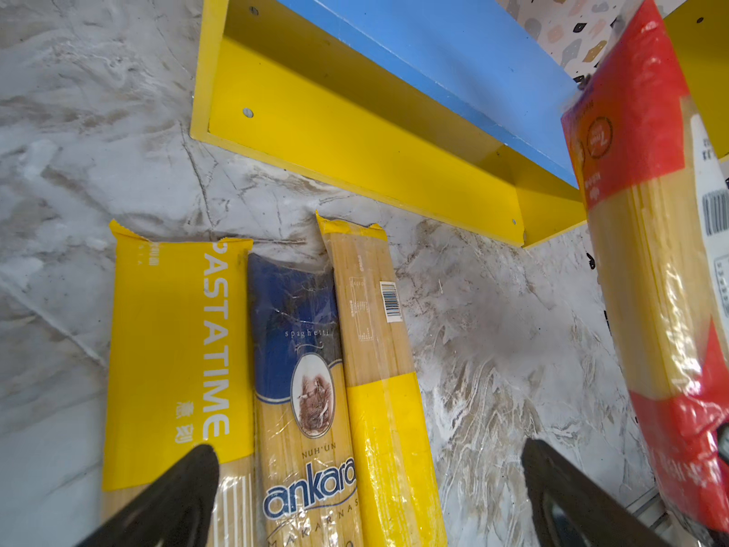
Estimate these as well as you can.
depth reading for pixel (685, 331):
15.2 centimetres
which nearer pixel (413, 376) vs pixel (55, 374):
pixel (55, 374)
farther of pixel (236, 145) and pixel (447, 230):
pixel (447, 230)
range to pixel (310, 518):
19.6 centimetres
